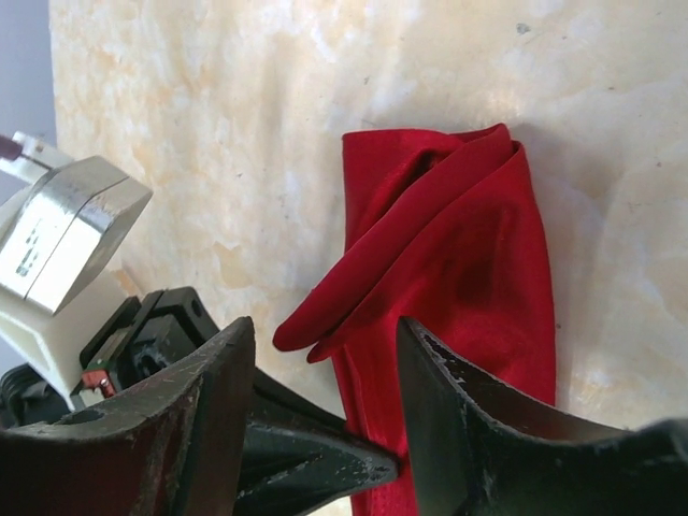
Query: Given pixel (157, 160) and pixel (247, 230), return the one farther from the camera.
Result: Pixel (157, 160)
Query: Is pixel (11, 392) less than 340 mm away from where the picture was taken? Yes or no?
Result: Yes
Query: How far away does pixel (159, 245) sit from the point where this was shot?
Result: 347 mm
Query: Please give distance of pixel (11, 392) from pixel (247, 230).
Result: 133 mm
